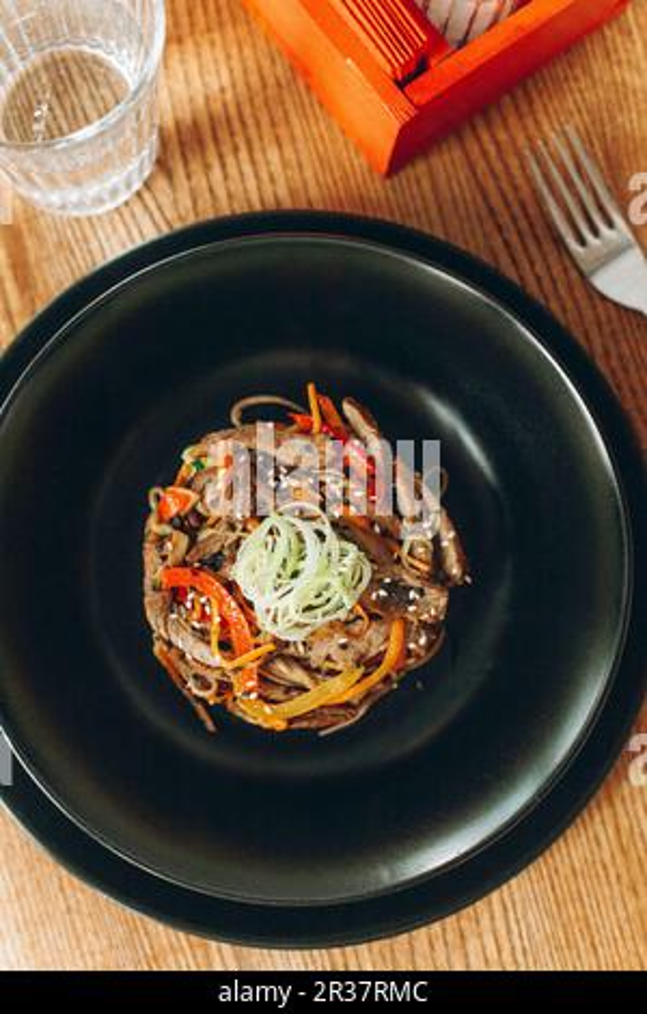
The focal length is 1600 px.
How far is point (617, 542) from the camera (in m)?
0.652
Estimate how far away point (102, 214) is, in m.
0.715
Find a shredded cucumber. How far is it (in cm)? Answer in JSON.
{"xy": [300, 572], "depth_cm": 66.7}
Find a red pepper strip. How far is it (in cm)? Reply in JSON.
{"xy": [225, 615], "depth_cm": 68.6}
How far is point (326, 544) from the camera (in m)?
0.672
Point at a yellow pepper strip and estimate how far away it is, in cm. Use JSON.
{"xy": [303, 700], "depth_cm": 68.2}
